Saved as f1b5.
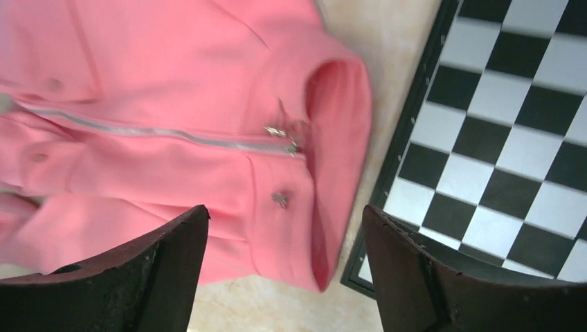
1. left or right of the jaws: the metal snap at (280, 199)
Left, as far as I can tell.
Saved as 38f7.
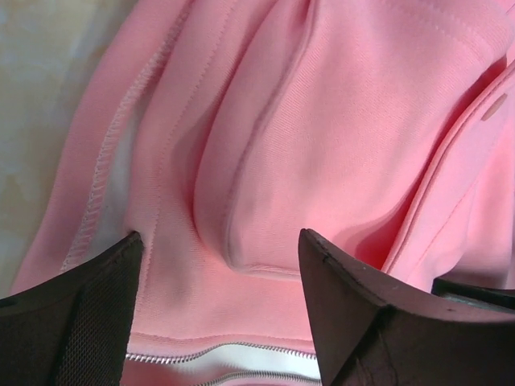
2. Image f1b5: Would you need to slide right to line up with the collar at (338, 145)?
yes
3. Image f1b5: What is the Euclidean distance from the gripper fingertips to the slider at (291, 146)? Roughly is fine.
Estimated at 7 inches.
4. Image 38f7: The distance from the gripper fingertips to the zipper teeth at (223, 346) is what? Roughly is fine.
Looks like 3 inches.
